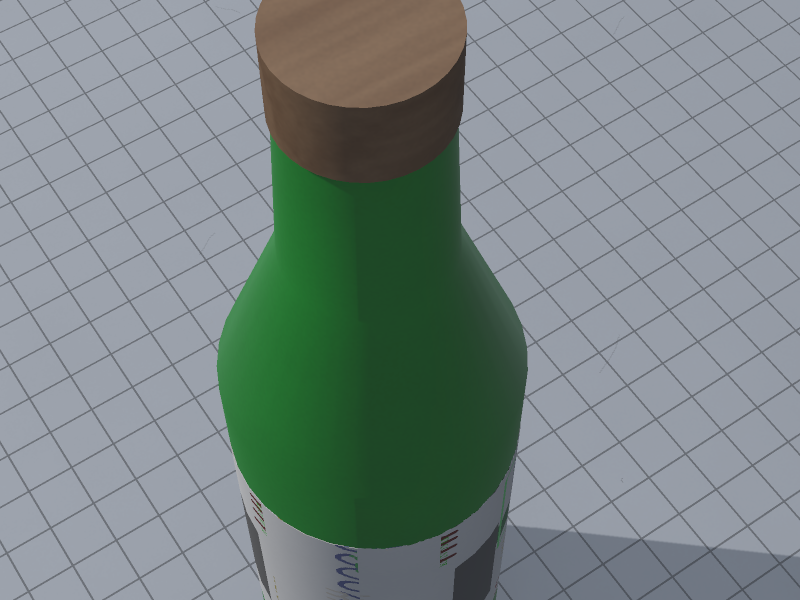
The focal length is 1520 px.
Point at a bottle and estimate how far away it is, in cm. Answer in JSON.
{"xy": [371, 320], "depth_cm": 25.1}
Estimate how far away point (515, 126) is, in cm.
49.9
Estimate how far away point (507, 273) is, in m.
0.47
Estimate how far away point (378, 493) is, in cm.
27.6
